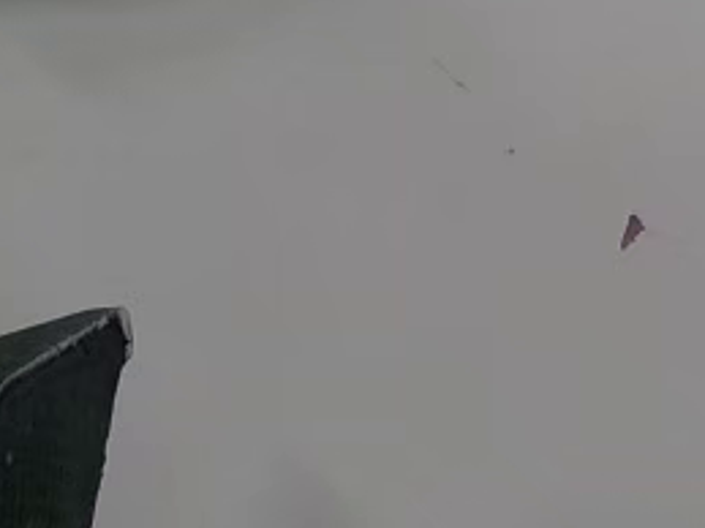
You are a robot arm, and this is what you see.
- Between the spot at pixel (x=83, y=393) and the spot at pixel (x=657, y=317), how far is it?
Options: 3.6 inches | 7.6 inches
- 3.6 inches
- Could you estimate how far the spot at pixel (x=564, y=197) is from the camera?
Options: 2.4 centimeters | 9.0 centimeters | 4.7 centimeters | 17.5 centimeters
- 17.5 centimeters
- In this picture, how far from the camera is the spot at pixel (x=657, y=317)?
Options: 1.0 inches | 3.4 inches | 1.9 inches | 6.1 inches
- 6.1 inches
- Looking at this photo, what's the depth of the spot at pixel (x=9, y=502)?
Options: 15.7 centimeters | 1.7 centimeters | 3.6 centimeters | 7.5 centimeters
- 7.5 centimeters
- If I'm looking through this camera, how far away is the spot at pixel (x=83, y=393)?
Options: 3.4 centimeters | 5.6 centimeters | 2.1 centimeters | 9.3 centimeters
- 9.3 centimeters
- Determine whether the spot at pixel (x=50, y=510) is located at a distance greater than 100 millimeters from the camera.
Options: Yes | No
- No
